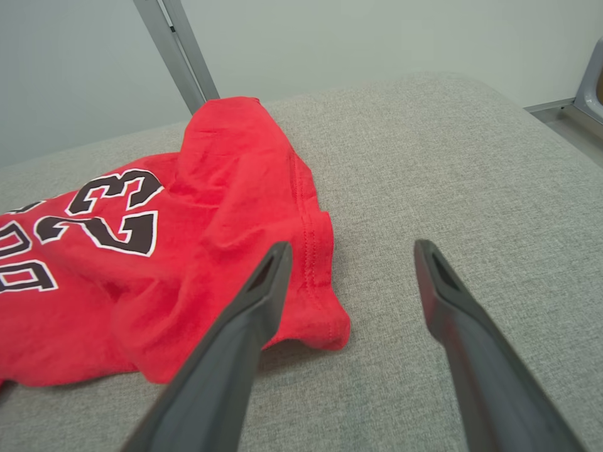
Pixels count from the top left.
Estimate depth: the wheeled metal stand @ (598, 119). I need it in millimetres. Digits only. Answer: 779
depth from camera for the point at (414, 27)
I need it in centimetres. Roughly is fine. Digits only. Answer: 61
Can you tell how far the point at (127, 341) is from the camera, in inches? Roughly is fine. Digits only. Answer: 6
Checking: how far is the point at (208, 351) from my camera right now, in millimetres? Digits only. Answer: 70
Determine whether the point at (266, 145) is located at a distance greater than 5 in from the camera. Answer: yes
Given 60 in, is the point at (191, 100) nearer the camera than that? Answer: yes
